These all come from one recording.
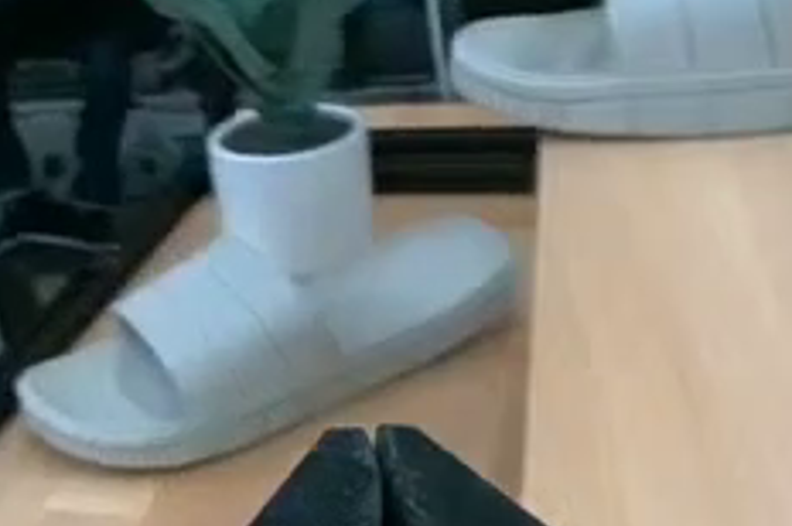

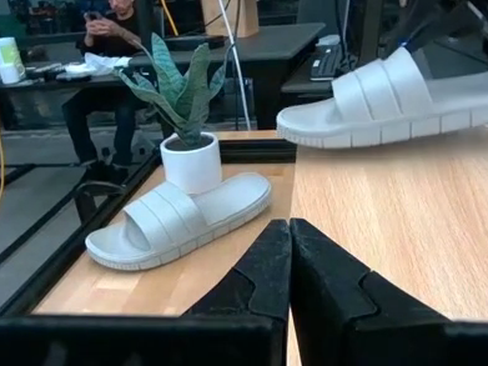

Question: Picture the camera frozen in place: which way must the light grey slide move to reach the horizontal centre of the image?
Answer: Left

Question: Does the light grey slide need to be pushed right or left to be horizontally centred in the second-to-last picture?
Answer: Left

